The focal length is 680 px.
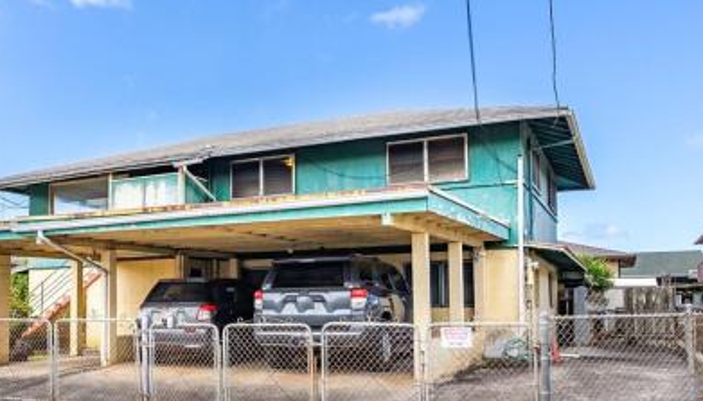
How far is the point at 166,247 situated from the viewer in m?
15.3

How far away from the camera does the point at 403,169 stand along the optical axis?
15.9 m

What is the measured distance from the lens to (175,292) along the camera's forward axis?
12595 millimetres

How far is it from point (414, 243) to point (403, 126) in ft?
14.2

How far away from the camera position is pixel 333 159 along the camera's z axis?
16450mm

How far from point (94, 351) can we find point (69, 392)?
22.0 ft

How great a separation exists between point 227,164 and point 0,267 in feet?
20.0

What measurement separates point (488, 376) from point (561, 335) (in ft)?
28.2

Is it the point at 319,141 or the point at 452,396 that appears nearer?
the point at 452,396

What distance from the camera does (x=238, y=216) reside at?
10.9m

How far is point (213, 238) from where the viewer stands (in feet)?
44.3

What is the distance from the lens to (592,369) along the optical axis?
509 inches

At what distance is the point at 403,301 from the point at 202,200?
19.9ft

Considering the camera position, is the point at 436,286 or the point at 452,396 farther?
the point at 436,286

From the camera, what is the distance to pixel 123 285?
17162 mm

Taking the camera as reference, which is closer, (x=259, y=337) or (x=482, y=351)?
(x=259, y=337)

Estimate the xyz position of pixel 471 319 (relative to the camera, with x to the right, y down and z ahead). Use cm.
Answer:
(248, 252, 1472)

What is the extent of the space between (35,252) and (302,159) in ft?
22.3

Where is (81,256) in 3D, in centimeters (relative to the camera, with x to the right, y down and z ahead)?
(-592, 120, 1425)

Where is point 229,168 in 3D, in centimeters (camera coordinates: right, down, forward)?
(-314, -83, 1725)

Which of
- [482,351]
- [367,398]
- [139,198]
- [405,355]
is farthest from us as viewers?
[139,198]

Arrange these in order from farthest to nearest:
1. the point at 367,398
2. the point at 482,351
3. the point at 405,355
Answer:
the point at 482,351 > the point at 405,355 > the point at 367,398

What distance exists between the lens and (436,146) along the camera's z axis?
51.8 ft
